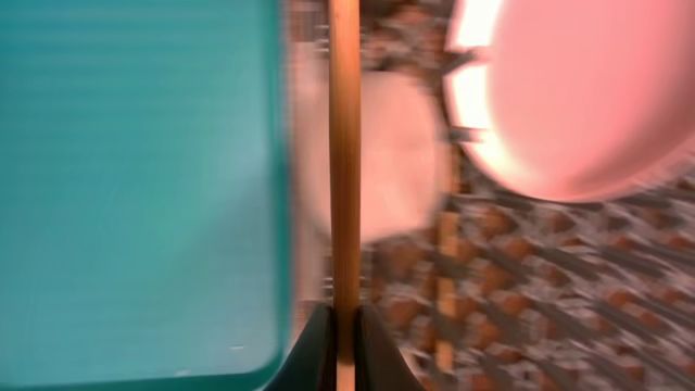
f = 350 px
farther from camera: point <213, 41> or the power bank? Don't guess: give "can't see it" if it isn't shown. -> can't see it
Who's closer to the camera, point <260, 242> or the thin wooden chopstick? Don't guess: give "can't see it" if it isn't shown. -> thin wooden chopstick
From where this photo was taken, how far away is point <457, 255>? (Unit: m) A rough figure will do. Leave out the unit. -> 0.32
